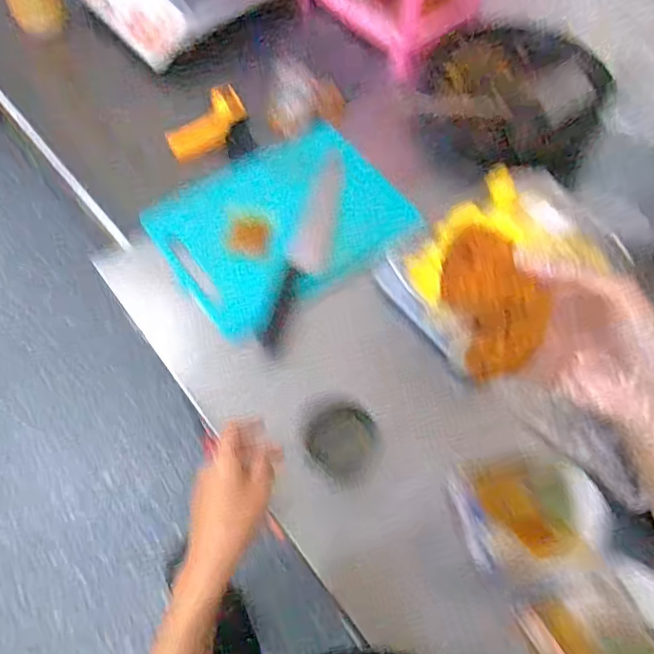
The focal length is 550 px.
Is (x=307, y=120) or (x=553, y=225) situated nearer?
(x=553, y=225)

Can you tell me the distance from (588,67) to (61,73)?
892 mm

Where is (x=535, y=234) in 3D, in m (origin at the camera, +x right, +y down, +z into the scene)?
(0.263, -0.117, 0.736)

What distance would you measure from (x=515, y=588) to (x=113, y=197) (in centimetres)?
98.5

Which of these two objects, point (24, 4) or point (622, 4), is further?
point (24, 4)

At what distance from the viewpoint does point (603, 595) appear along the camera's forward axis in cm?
54.3

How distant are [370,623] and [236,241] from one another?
503mm

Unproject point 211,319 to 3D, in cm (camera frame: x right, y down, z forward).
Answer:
(-15.2, -1.0, 70.7)

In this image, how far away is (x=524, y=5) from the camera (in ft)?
2.980

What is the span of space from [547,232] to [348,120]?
52.4cm

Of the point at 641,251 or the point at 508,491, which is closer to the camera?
the point at 508,491

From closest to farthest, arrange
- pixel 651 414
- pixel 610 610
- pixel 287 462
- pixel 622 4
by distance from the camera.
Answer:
pixel 651 414
pixel 610 610
pixel 287 462
pixel 622 4

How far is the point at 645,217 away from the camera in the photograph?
77.3 cm

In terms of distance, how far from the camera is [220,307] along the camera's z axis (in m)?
0.714

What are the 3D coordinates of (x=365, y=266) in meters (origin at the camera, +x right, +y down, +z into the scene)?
(0.047, -0.078, 0.727)

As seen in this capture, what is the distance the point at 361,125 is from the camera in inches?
42.64

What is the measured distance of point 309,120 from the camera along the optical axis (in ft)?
2.847

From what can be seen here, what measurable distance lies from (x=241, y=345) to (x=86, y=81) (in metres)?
0.687

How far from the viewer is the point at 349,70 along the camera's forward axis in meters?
1.040

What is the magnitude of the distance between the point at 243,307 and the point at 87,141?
0.610 m

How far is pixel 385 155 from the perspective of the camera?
3.556ft

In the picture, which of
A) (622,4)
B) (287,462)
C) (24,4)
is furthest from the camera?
(24,4)

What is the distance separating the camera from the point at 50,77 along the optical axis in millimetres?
1005
